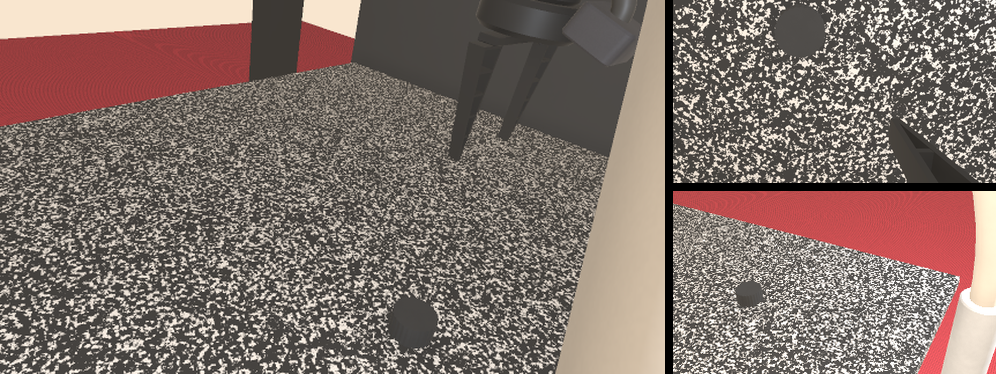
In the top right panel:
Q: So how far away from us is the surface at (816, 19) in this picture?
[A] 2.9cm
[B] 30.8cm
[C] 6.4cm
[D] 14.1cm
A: B
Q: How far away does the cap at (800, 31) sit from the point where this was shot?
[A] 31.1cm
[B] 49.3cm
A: A
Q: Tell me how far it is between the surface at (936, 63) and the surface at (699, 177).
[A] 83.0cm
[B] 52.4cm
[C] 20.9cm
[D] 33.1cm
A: D
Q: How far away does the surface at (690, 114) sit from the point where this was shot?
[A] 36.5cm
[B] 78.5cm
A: A
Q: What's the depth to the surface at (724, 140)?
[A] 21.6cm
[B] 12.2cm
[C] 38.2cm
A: C
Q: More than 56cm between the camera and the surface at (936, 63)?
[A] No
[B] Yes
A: A
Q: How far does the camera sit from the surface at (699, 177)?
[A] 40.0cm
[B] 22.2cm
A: A
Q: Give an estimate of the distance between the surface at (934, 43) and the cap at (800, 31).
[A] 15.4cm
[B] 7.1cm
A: A
